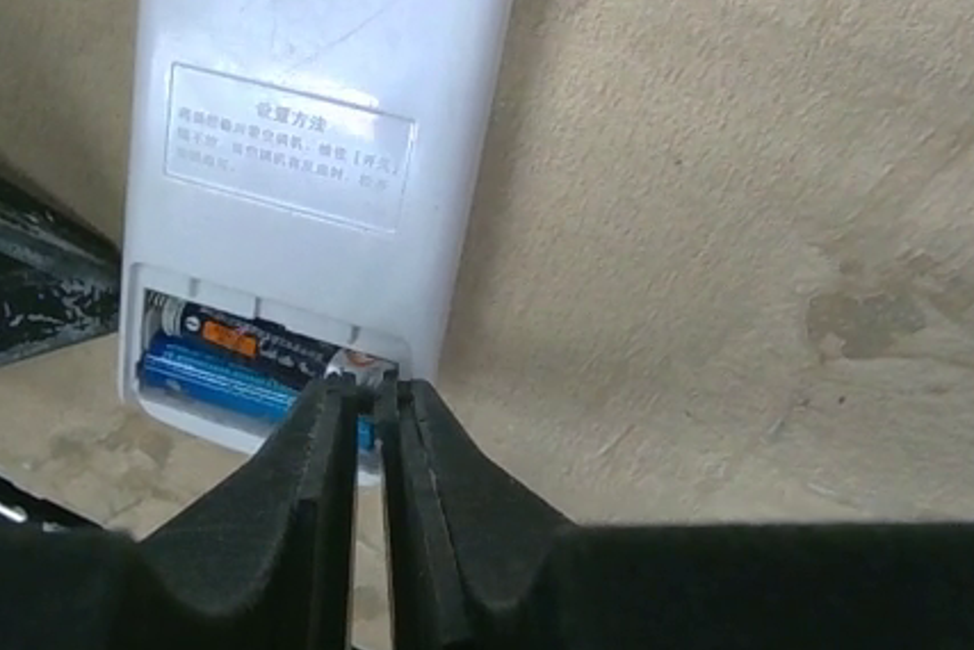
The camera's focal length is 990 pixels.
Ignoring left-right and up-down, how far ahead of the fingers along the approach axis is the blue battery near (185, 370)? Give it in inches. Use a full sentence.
The approach-axis offset between the TCP and the blue battery near (185, 370) is 0.6 in.
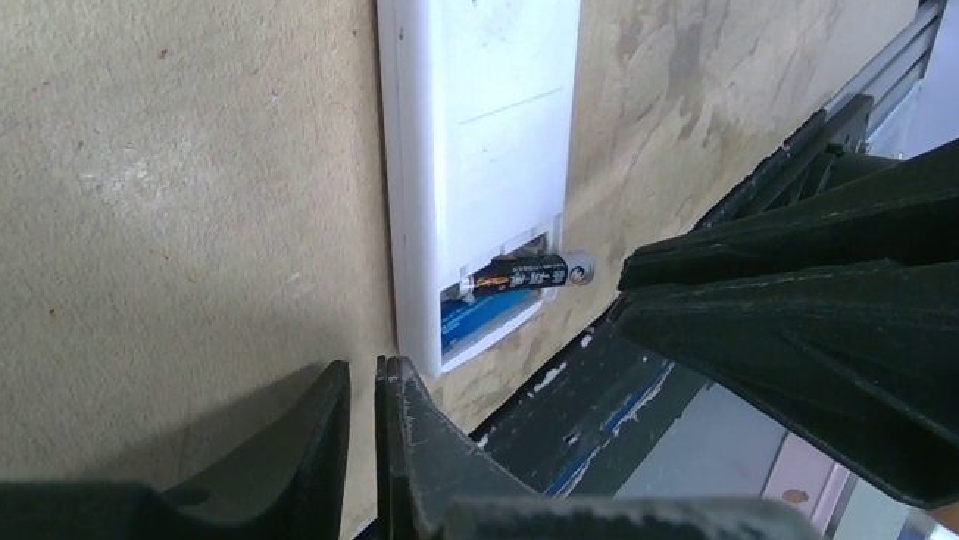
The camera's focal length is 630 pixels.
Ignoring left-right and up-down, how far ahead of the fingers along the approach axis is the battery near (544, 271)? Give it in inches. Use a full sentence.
The approach-axis offset between the TCP and the battery near (544, 271) is 1.1 in.
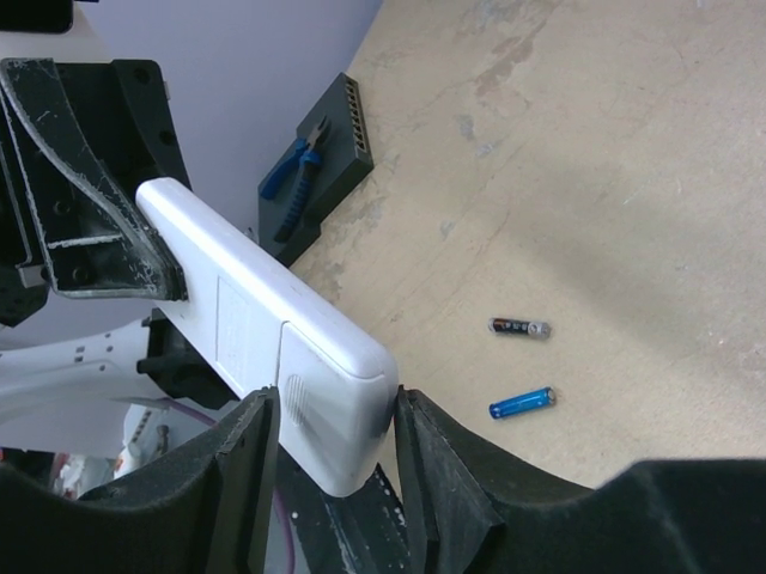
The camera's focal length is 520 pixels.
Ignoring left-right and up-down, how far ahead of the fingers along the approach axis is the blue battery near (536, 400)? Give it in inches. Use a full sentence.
The approach-axis offset between the TCP and the blue battery near (536, 400) is 3.3 in.
